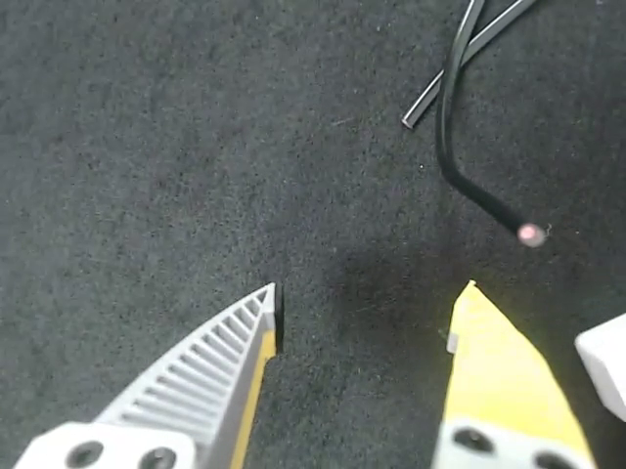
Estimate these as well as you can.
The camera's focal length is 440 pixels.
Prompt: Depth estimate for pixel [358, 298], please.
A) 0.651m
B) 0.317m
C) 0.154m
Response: C

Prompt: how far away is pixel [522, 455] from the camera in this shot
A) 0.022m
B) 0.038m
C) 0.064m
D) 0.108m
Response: C

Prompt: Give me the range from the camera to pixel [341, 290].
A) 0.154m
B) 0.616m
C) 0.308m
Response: A

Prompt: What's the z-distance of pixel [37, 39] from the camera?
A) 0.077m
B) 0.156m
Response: B

